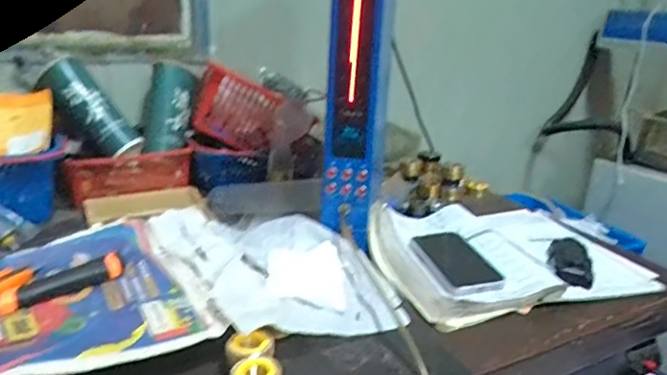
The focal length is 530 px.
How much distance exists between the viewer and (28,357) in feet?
1.45

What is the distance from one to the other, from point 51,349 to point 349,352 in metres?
0.27

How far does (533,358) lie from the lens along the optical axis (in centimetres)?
55.4

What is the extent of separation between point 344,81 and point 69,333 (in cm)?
39.7

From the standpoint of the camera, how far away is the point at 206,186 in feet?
3.03

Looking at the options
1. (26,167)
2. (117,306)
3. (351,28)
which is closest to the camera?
(117,306)

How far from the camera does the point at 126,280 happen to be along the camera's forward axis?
0.59 meters

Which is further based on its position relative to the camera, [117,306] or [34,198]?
[34,198]

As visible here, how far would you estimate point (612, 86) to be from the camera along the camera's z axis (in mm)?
1341

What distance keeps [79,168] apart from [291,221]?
340 mm

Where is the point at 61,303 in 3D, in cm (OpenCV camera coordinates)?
(-27.4, 11.6, 53.6)

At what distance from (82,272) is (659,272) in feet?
2.34

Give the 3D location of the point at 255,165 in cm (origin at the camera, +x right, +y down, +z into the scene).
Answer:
(-13.4, -3.7, 91.3)

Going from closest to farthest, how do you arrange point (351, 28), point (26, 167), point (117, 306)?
point (117, 306), point (351, 28), point (26, 167)

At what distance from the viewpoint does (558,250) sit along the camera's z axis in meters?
0.71

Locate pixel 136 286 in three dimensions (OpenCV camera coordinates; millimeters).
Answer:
(-212, 106, 576)

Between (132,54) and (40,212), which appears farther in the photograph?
(132,54)

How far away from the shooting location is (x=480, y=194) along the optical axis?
0.96 m

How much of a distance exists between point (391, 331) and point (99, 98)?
571 mm

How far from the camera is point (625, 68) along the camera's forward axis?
1.21m

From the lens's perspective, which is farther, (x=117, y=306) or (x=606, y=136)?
(x=606, y=136)

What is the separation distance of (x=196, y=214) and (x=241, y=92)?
0.851 feet

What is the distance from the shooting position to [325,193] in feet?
2.29
